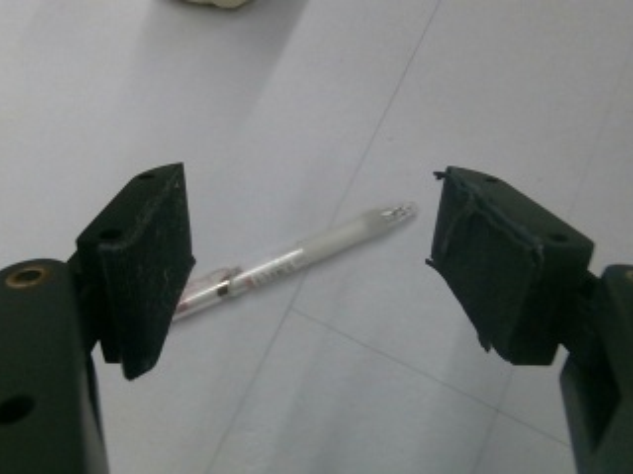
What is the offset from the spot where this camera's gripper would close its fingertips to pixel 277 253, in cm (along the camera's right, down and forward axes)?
(-1.5, 1.3, 9.3)

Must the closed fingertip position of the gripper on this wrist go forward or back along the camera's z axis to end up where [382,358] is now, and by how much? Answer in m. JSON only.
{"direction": "forward", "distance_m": 0.075}

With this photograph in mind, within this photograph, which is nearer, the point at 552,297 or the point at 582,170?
the point at 552,297

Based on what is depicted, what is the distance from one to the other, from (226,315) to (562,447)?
0.143m

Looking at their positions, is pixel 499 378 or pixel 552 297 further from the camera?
pixel 499 378

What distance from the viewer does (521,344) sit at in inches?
3.40

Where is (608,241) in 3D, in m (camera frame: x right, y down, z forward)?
(0.119, 0.002, 0.184)

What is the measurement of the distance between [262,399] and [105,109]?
0.185 m

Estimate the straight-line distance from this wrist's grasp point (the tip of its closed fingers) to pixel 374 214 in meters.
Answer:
0.094

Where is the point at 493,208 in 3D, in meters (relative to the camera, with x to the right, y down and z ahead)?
(0.036, -0.006, 0.092)

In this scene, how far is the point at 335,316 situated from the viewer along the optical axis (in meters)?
0.190

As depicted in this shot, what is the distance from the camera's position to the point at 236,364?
7.48 inches

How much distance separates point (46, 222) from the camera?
0.740 feet

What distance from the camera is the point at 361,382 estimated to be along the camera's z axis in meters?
0.181

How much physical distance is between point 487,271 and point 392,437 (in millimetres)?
108

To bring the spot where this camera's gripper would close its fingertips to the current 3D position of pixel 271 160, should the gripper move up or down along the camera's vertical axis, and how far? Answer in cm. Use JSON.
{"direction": "up", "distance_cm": 3.4}

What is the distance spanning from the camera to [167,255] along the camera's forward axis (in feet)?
0.307

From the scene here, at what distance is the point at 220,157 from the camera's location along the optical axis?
0.729 ft

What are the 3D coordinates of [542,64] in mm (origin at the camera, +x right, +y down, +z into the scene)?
(107, -83, 212)

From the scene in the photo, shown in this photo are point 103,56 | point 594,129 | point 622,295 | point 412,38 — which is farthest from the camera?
point 103,56

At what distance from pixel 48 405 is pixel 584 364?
83mm

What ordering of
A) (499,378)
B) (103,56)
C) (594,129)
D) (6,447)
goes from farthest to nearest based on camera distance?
(103,56) → (594,129) → (499,378) → (6,447)

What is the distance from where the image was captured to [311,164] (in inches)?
8.40

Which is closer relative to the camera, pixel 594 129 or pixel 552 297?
pixel 552 297

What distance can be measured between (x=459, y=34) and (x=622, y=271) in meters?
0.181

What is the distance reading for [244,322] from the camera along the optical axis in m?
0.195

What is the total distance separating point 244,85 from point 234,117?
2.0cm
